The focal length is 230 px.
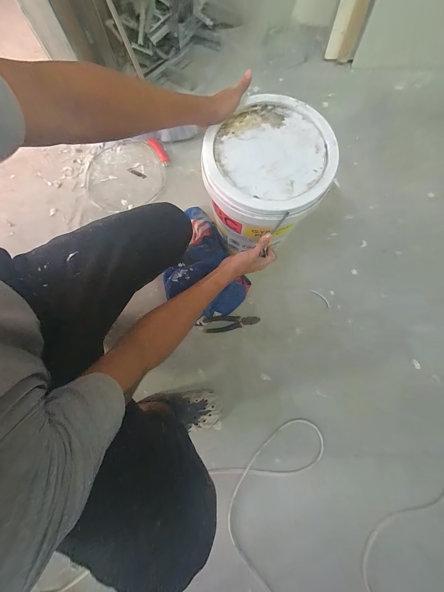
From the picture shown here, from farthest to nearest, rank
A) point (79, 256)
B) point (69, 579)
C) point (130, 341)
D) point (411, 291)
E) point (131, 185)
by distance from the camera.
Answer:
point (131, 185), point (411, 291), point (69, 579), point (79, 256), point (130, 341)

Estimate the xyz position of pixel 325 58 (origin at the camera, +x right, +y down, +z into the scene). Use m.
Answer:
(0.449, -1.029, 0.995)

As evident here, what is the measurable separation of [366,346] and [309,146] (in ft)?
2.15

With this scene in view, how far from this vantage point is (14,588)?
173 mm

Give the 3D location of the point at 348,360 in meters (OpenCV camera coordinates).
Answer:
(0.433, 0.221, 0.788)

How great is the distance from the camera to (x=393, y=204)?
89.2cm

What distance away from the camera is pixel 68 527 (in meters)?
0.22

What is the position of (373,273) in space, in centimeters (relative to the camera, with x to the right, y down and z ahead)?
(55.2, -8.3, 83.5)

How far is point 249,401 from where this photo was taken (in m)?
0.76

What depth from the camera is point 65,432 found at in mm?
246

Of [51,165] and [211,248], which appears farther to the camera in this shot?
[51,165]

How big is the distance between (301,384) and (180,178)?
0.89 metres

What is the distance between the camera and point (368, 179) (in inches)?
35.95

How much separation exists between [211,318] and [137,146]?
75.2cm

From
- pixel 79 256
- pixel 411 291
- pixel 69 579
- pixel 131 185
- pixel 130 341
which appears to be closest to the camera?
pixel 130 341

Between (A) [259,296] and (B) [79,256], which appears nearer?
(B) [79,256]

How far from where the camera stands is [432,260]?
838 millimetres

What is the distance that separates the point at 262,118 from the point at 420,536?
1.30 meters

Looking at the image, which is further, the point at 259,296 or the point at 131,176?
the point at 131,176

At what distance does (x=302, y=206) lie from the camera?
0.48 meters

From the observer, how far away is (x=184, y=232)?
1.880ft

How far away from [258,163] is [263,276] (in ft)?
1.29

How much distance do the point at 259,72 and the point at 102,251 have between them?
1113mm
